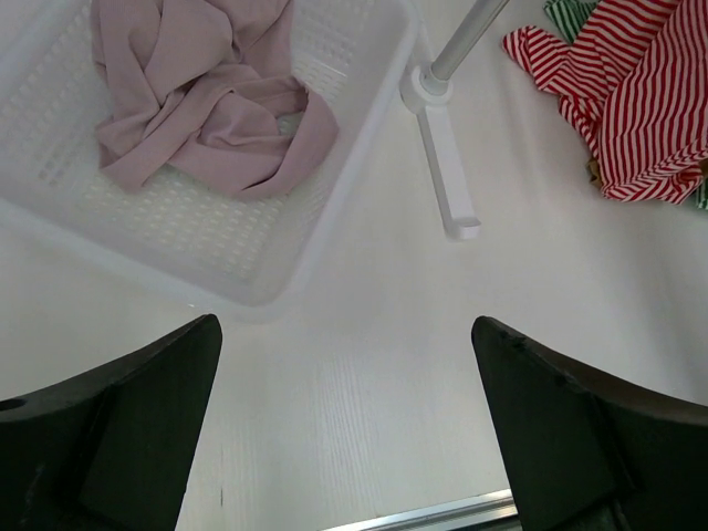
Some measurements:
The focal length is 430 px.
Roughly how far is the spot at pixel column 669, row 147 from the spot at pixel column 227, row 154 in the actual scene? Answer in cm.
47.1 cm
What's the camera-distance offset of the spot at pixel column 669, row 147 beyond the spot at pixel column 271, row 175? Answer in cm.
7.3 cm
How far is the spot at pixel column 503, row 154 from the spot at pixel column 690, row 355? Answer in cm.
33.6 cm
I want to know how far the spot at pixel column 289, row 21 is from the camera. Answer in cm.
43.6 cm
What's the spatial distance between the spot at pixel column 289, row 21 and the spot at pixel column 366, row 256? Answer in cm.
25.2 cm
